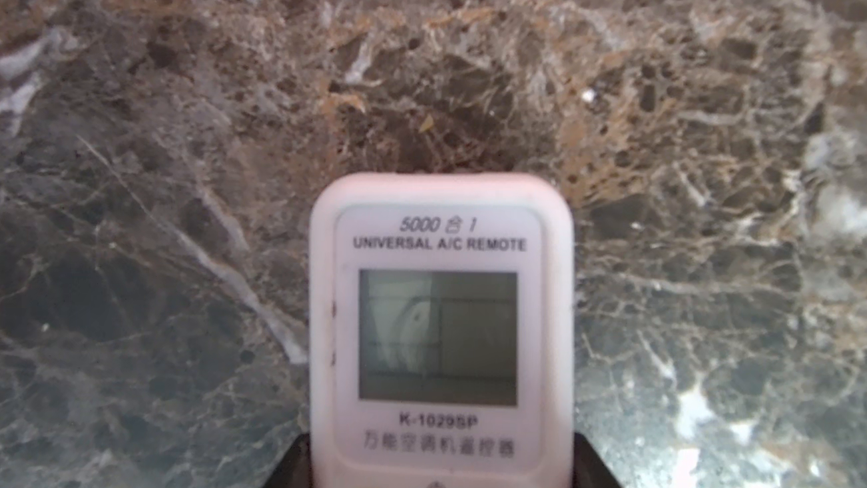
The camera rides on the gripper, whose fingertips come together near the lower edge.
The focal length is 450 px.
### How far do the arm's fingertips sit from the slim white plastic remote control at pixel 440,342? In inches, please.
The slim white plastic remote control at pixel 440,342 is 1.2 inches away.

